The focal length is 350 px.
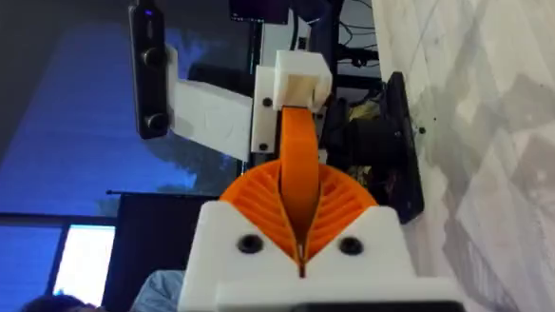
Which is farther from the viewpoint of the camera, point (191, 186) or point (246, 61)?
point (246, 61)

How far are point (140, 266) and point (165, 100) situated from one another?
1.610m

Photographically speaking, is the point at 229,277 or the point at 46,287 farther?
the point at 46,287

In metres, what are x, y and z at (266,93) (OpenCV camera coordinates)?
(-0.008, -0.049, 0.272)

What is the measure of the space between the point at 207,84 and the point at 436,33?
25.4 cm

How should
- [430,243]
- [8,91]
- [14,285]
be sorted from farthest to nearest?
[8,91] > [14,285] > [430,243]

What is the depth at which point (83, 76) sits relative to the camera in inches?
92.68

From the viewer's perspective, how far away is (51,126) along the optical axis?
7.291 feet

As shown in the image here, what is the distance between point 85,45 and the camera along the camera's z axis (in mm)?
2422

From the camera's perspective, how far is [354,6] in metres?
2.297

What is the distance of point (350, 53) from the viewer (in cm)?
98.2

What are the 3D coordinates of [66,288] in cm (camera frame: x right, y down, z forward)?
(-113.9, 71.6, 194.2)

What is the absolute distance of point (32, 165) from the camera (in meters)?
2.139

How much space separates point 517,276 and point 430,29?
27.6 centimetres

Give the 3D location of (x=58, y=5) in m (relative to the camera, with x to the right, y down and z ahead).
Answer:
(-1.530, -1.056, 2.477)

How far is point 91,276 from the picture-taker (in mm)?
1971

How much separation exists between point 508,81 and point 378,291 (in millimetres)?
235

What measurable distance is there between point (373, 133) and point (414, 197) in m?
0.096

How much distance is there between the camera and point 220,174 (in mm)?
2297

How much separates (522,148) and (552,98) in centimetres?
4.1

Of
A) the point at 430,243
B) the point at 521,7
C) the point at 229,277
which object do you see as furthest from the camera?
the point at 430,243

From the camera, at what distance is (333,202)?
0.545 feet

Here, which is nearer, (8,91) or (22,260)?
(22,260)
